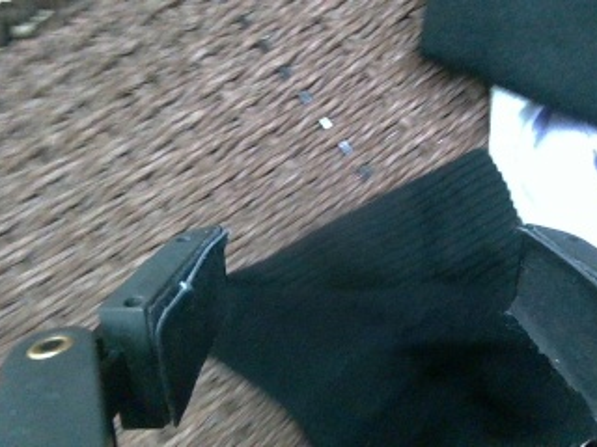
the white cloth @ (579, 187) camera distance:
12.3 cm
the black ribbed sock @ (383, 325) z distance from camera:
14.2 cm
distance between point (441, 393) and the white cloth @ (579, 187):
8.5 cm
